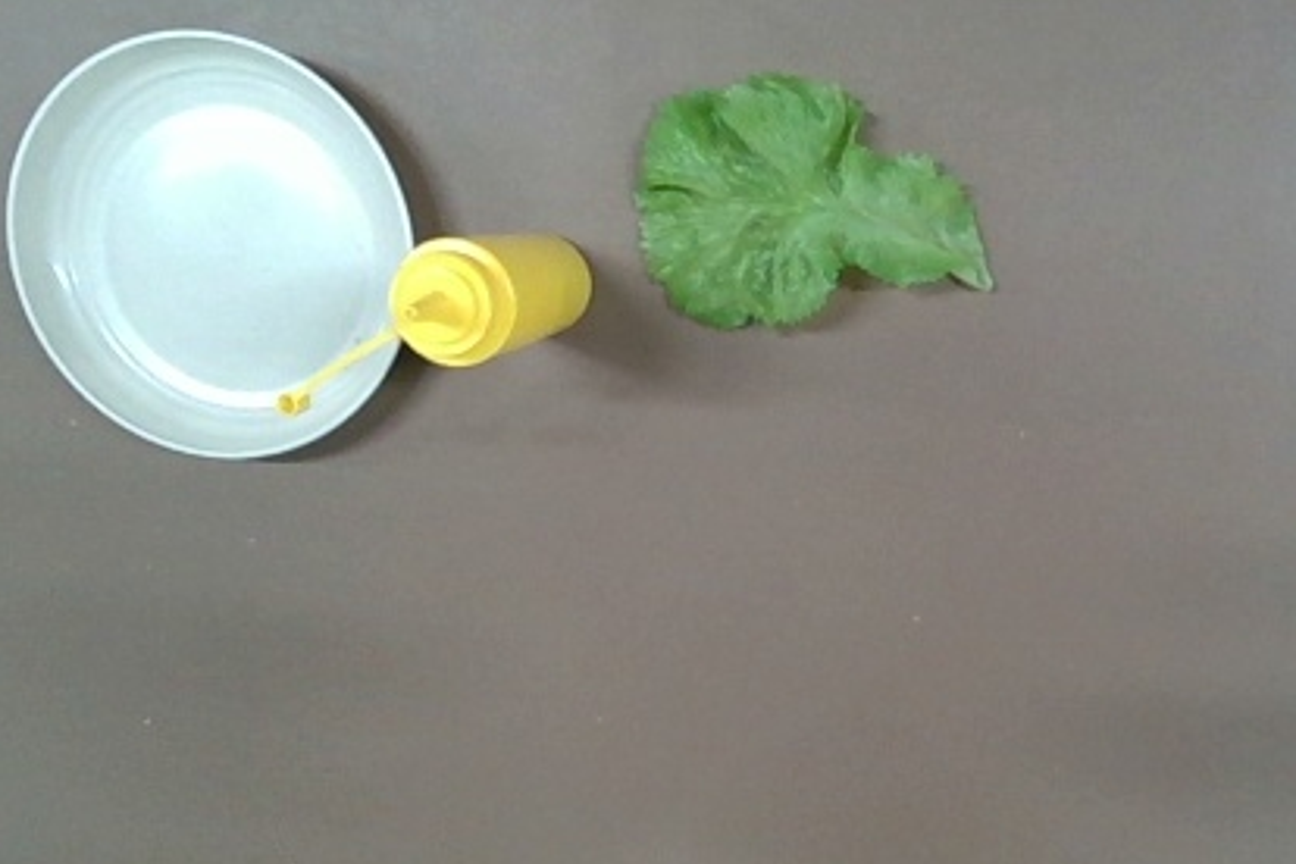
Quick check: width of the green lettuce leaf?
approx. 0.101 m
What is the maximum extent of the green lettuce leaf?
approx. 0.143 m
